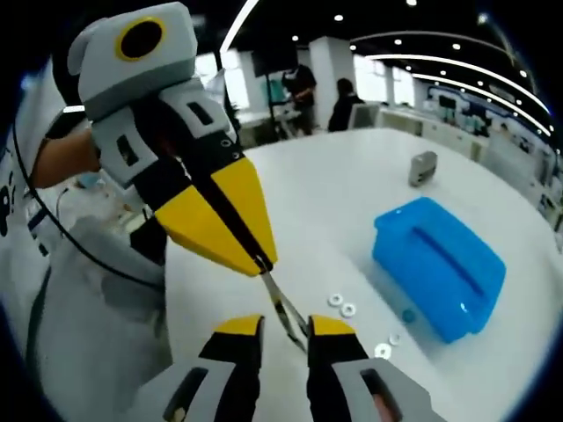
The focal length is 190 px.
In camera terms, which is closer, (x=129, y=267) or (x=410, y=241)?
(x=129, y=267)

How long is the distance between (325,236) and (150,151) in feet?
0.757

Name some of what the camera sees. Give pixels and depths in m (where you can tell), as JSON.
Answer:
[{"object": "blue container", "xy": [439, 264], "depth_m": 0.180}, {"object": "tweezers", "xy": [280, 298]}, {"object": "table", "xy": [335, 201], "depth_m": 0.321}, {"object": "washers", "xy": [345, 310], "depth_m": 0.165}]

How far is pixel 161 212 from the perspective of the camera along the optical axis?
0.198 ft

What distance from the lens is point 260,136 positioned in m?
2.148

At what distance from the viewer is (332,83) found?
2.649 metres

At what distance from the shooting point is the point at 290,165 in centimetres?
47.9

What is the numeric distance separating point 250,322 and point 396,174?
0.455 meters

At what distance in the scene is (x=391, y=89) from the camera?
333.2cm

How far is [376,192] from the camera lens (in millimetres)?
330

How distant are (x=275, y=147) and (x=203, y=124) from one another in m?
0.610

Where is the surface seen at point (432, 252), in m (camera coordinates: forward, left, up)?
(0.196, -0.207, -0.041)

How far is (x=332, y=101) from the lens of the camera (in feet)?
9.433

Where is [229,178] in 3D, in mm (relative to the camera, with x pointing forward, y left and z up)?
(77, 24, 19)

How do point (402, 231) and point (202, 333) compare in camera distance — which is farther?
point (402, 231)

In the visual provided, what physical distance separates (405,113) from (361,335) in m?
3.647

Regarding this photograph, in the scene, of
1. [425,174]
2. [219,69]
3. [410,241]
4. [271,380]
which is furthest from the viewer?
[219,69]

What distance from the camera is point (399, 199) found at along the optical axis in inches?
12.08
